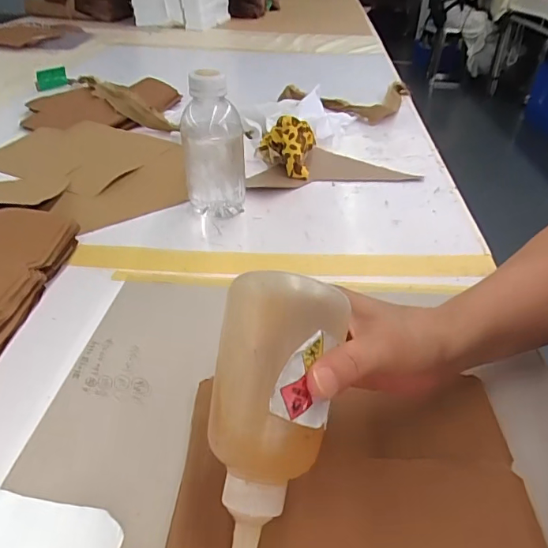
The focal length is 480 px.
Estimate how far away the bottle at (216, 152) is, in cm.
53.8
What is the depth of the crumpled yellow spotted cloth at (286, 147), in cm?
67.1
